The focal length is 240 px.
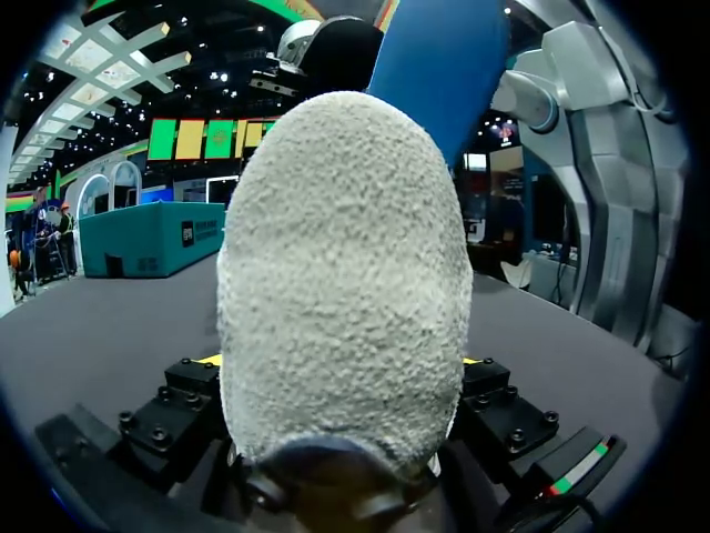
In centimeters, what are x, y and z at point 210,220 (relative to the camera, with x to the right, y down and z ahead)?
(-36.5, -12.1, 54.2)

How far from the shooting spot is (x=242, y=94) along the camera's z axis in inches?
153.30

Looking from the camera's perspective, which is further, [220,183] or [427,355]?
[220,183]

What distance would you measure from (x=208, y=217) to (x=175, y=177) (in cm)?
537.9

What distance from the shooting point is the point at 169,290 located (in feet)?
0.920

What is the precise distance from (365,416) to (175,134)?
6.285 meters

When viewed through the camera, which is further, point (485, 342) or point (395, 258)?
point (485, 342)

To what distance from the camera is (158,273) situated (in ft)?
1.081

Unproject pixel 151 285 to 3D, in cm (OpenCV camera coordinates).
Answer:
(-32.8, 3.3, 29.1)

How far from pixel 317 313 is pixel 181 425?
0.167 ft

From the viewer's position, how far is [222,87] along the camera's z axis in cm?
358.2

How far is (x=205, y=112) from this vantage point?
3798 millimetres

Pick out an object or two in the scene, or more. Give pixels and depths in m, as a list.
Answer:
- shoe [345, 279]: 0.048 m

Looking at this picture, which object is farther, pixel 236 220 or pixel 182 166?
pixel 182 166

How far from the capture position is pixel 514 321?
0.213 meters

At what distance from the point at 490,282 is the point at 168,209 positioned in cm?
60.7

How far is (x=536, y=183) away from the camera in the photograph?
2.965 ft

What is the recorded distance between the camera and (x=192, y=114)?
3718mm
